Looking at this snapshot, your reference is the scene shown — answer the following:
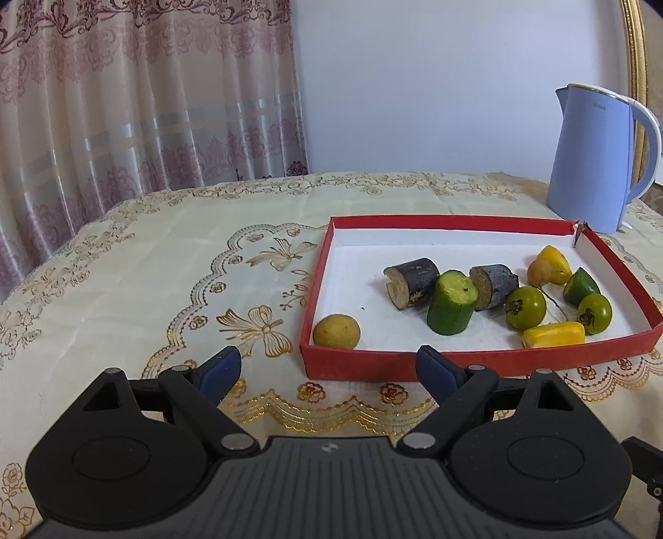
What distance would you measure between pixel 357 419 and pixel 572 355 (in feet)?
0.506

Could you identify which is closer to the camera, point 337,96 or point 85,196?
point 85,196

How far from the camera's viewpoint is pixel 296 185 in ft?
1.765

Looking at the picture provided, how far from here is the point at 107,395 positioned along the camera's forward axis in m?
0.074

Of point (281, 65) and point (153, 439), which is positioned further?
point (281, 65)

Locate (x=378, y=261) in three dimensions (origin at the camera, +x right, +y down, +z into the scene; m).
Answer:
(0.051, -0.015, 0.313)

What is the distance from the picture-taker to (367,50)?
95.7cm

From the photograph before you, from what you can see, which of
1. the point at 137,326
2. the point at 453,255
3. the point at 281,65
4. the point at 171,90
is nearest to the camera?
the point at 137,326

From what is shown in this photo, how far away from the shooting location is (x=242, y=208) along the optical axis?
469 mm

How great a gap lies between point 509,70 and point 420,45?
1.101 ft

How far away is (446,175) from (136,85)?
867 mm

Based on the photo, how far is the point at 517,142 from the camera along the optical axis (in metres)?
0.927

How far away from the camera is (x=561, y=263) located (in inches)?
9.76

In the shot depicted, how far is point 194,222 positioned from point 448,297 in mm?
388

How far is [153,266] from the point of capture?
0.343 meters

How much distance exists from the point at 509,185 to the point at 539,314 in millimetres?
423

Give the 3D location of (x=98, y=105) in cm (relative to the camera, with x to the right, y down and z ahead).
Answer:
(-62.2, -45.8, 56.5)

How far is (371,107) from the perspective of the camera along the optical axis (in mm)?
1088

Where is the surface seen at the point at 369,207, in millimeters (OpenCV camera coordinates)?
(57, -97, 437)

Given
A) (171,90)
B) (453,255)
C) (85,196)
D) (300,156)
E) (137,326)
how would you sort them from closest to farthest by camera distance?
(137,326) → (453,255) → (85,196) → (171,90) → (300,156)

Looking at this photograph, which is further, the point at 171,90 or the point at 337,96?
the point at 337,96

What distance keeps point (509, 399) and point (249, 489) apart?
0.080 meters

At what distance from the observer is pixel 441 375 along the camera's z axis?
0.106 meters
